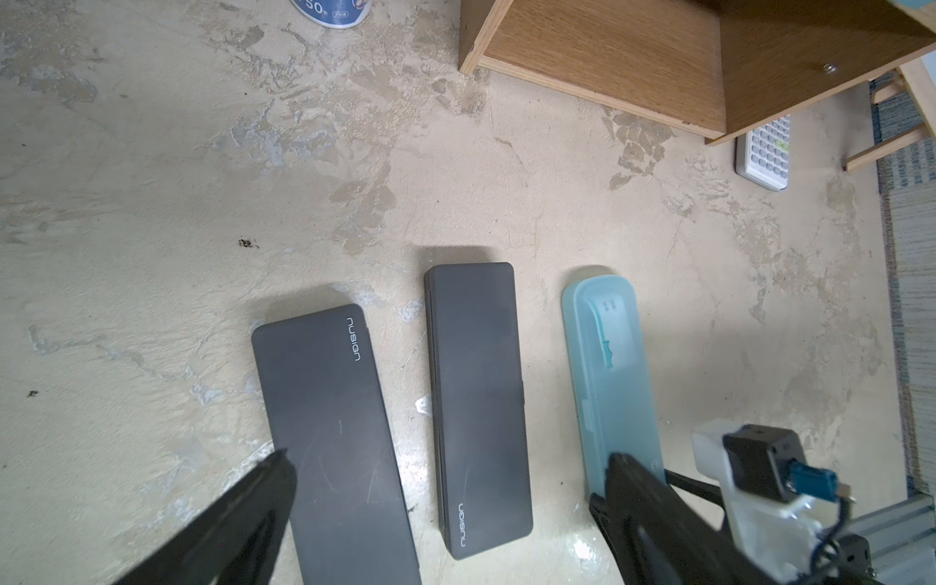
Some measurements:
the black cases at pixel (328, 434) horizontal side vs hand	left
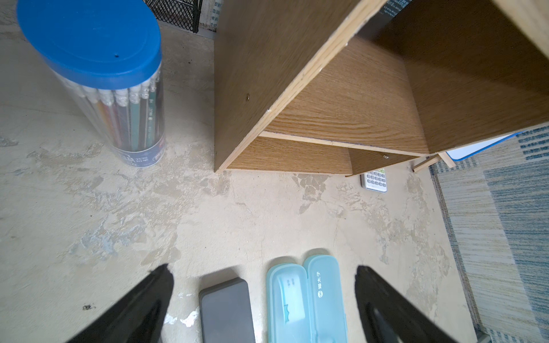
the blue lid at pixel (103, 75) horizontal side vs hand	left
